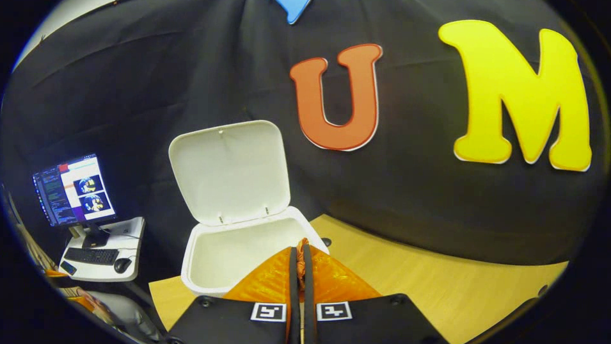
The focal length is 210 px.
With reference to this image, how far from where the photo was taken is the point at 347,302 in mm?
69

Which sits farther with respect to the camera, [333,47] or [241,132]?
[333,47]

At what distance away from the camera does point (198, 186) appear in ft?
1.04

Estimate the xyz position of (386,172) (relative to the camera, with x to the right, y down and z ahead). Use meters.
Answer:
(0.177, 0.004, 0.428)

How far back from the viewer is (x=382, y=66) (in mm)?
346

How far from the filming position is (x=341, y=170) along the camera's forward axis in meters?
0.53

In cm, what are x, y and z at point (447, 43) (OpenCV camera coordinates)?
(26.1, -25.1, 23.0)

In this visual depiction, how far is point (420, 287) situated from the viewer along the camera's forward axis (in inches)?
14.48

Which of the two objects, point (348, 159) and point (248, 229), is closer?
point (248, 229)

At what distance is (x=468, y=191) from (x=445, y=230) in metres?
0.13

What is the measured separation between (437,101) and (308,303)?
1.260 feet

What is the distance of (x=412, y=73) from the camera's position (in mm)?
305

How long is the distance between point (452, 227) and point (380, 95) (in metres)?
0.37

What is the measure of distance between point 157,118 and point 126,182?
0.40m

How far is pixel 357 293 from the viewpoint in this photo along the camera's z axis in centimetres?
8.2

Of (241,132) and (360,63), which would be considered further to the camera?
(360,63)

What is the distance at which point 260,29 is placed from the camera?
23.77 inches
